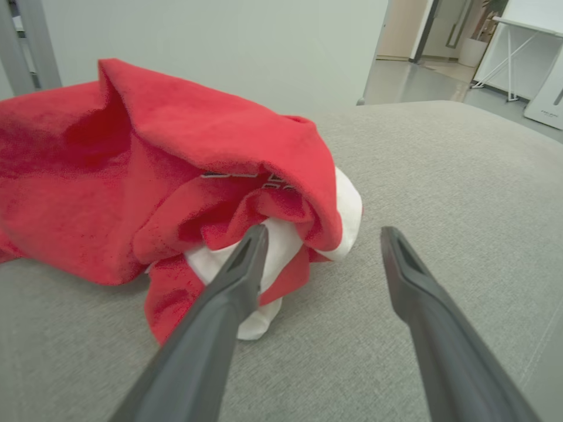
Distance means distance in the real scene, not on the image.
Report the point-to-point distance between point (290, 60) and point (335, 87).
roughly 23.2 cm
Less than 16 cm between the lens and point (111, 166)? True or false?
false
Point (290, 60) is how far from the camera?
roughly 82.8 cm
